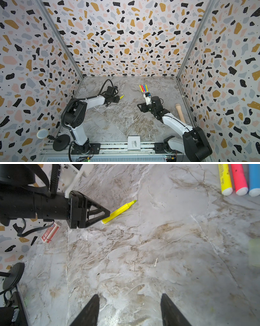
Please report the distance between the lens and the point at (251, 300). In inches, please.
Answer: 5.8 inches.
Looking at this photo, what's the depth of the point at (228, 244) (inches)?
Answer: 7.0 inches.
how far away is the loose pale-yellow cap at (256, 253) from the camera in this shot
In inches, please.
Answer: 6.3 inches.
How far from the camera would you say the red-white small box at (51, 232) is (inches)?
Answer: 18.1 inches.
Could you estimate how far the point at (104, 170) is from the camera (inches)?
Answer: 18.9 inches.
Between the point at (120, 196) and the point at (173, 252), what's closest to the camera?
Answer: The point at (173, 252).
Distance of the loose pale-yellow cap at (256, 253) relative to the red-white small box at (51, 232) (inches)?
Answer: 23.8 inches.
